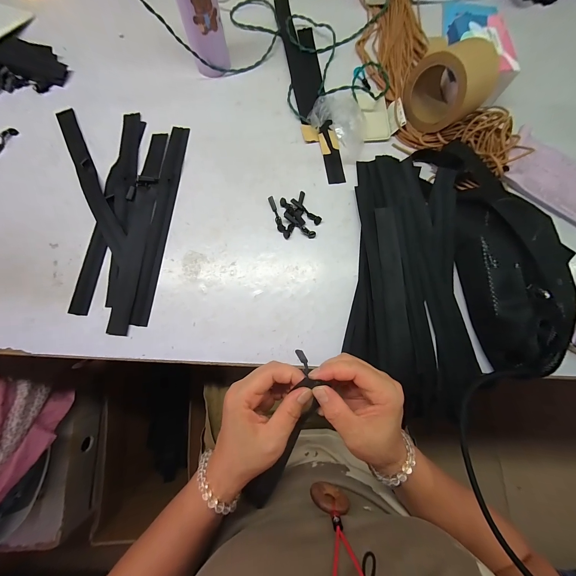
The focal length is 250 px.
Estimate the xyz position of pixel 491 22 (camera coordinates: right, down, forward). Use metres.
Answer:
(0.336, -0.440, 0.408)

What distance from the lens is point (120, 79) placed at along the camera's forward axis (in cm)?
46.8

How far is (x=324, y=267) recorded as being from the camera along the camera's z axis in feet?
1.317

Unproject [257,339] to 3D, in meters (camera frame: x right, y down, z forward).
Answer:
(-0.046, 0.078, 0.375)

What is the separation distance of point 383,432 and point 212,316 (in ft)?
0.891

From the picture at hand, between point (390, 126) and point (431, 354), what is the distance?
1.308 feet

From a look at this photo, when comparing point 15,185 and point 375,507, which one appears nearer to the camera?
point 375,507

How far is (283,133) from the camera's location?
1.472 feet

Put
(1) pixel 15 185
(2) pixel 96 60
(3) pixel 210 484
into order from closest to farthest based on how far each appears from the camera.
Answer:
(3) pixel 210 484
(1) pixel 15 185
(2) pixel 96 60

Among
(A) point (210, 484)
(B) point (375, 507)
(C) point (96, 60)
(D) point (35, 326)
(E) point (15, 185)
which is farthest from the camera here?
(C) point (96, 60)

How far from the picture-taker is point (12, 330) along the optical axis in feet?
1.205

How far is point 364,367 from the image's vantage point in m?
0.232

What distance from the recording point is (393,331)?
0.368 m

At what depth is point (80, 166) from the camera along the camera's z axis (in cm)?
42.4

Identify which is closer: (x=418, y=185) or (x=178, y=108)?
(x=418, y=185)

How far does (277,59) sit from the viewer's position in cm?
47.0

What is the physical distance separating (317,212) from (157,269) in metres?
0.278

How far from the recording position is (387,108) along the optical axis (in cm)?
45.0

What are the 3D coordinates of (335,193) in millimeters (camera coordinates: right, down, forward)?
(82, -164, 425)

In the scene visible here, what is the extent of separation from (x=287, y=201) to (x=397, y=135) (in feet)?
0.782

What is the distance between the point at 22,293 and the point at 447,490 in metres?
0.626

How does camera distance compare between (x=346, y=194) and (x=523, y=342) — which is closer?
(x=523, y=342)

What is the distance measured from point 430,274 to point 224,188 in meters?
0.372
